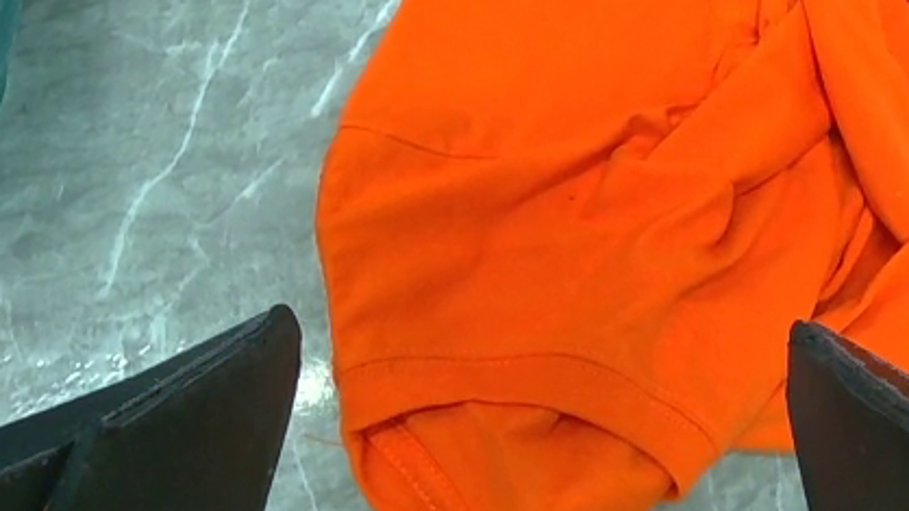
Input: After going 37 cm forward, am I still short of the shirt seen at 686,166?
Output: No.
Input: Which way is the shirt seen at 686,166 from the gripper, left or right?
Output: Right.
